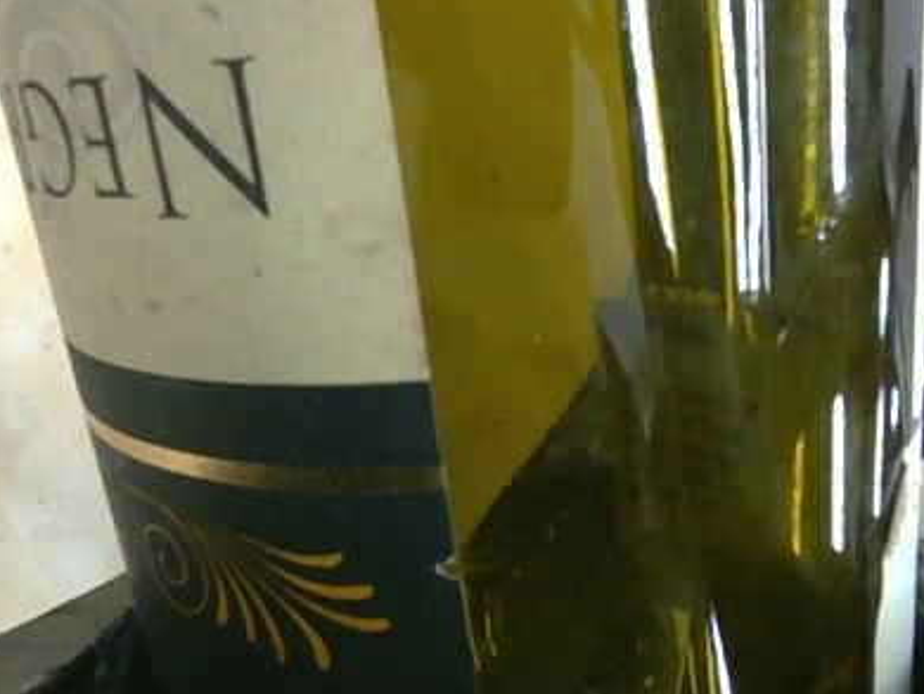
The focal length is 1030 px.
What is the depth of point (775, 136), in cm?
6.6
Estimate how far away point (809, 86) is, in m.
0.066
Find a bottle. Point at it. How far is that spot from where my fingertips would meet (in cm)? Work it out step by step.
Where the fingertips would meet: at (547, 524), depth ≈ 14.9 cm
Bottle: at (465, 88), depth ≈ 6.1 cm
Forward = object depth - fingertip depth = 6.1 - 14.9 = -8.8 cm
Right of the fingertips ≈ -0.5 cm
Down from the fingertips ≈ -3.7 cm
Distance = sqrt(forward^2 + right^2 + down^2) = sqrt((-8.8)^2 + (-0.5)^2 + (-3.7)^2) = 9.6 cm
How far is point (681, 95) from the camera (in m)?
0.063
